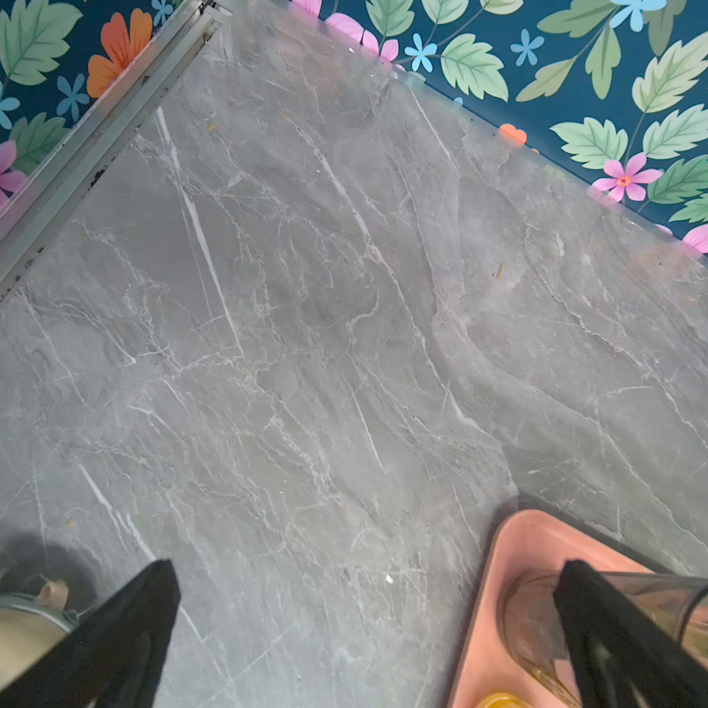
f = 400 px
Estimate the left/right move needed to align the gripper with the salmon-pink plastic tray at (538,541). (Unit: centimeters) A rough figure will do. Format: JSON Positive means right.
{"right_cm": 12}
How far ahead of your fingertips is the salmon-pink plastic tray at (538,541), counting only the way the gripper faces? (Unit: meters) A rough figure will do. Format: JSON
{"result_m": 0.15}
